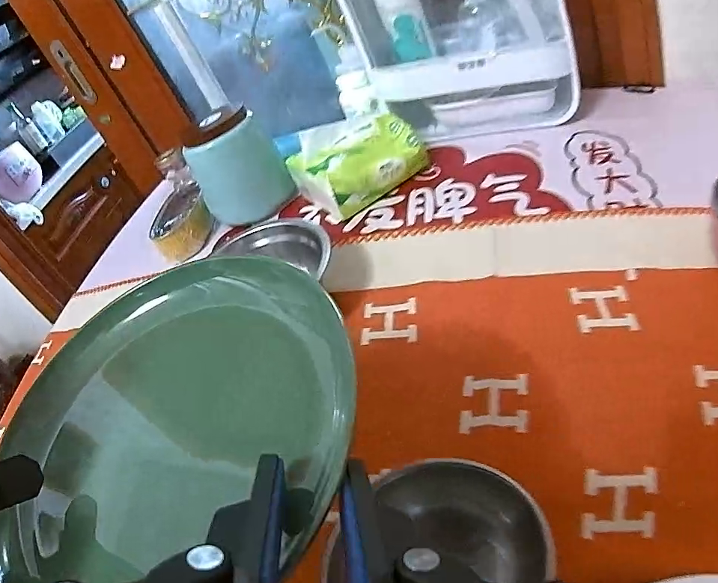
<question>Point 260,578 — depth? No need to be exact. Tell me briefly.</question>
<answer>Depth: 7 cm.</answer>
<question>Pick the nearer of point 417,363 and point 98,514. Answer in a sentence.</question>
<answer>Point 98,514 is closer.</answer>
<question>Would you say point 516,331 lies more than 20 cm from where the camera is? Write 1 for yes and 0 for no.</question>
<answer>1</answer>
<question>Looking at this photo, what's the depth of point 236,489? No need to be exact. Tell me briefly.</question>
<answer>Somewhere near 13 cm.</answer>
<question>distance camera point 10,167
No need to be exact. Tell me briefly.</question>
<answer>Depth: 114 cm.</answer>
<question>Are the camera and point 296,93 more than 40 cm apart? Write 1 for yes and 0 for no.</question>
<answer>1</answer>
